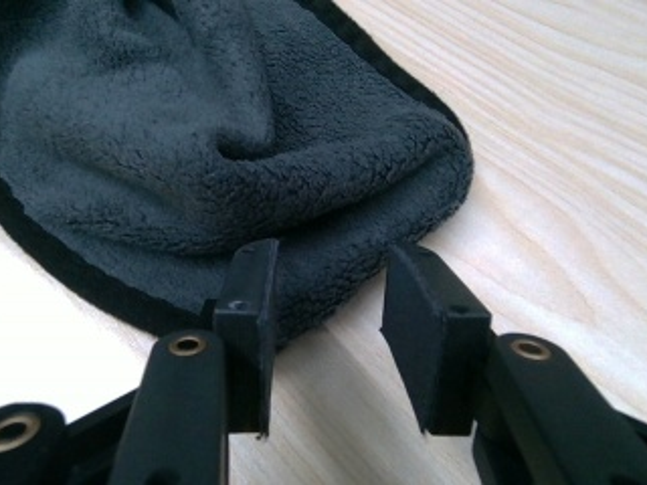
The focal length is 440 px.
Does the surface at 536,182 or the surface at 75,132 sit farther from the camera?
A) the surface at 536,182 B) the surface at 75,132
A
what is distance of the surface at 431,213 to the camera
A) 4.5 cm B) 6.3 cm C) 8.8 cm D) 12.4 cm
D
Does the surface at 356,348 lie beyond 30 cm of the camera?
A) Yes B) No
B
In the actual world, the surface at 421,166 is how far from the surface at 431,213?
1.6 cm
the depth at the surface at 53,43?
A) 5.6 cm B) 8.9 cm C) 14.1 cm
C
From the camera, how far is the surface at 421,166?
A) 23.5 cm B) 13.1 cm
B
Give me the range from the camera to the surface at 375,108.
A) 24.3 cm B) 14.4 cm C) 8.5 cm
B
